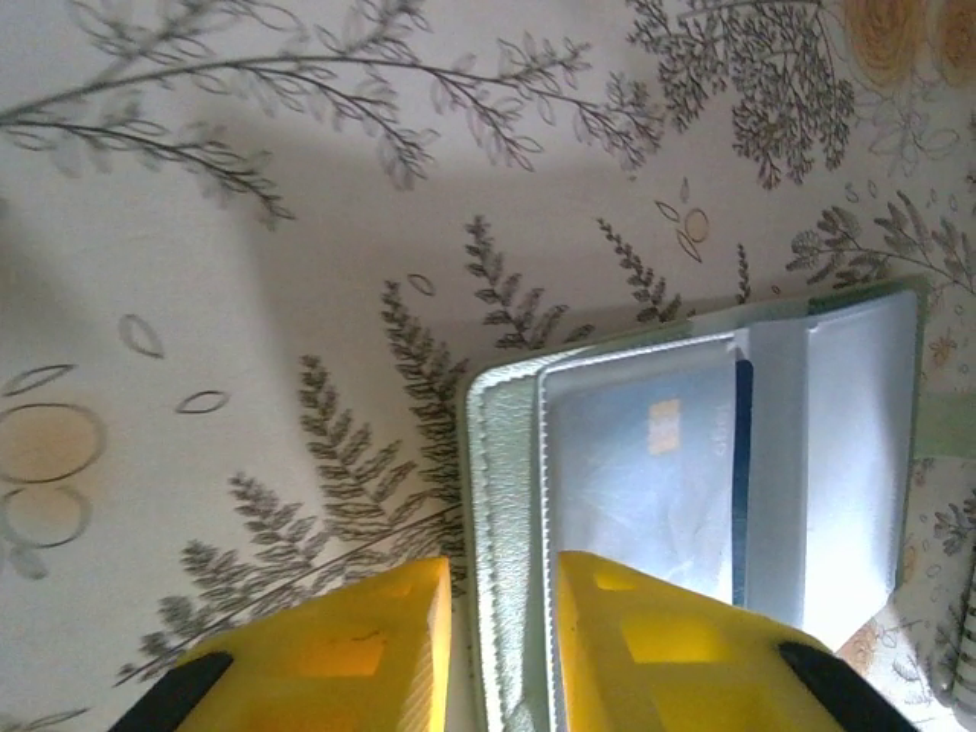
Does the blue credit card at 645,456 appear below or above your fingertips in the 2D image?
above
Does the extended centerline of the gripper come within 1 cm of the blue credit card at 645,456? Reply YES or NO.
NO
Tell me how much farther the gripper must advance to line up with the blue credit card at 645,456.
3.2 cm
